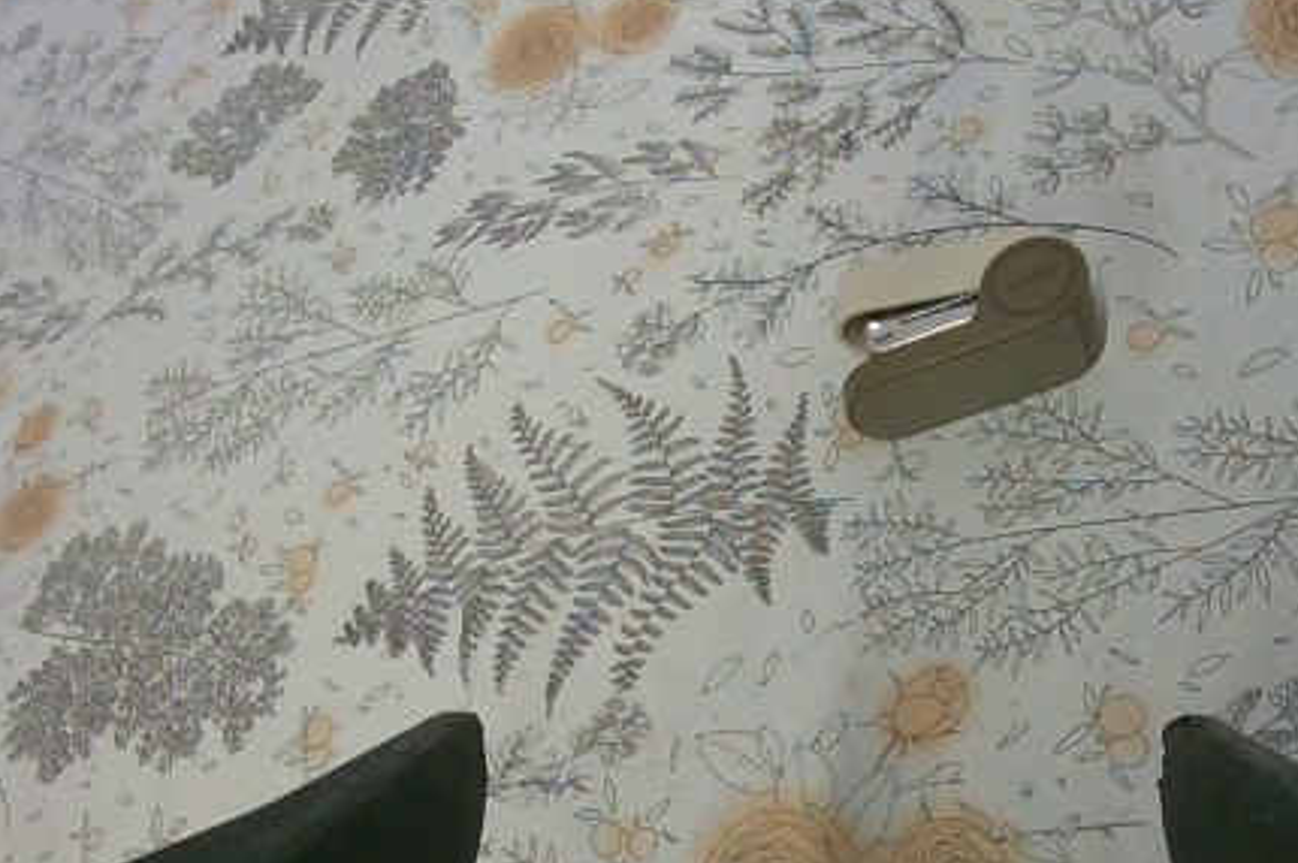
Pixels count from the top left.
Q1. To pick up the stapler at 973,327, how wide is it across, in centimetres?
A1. 5.6

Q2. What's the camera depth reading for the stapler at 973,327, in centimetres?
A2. 27.9

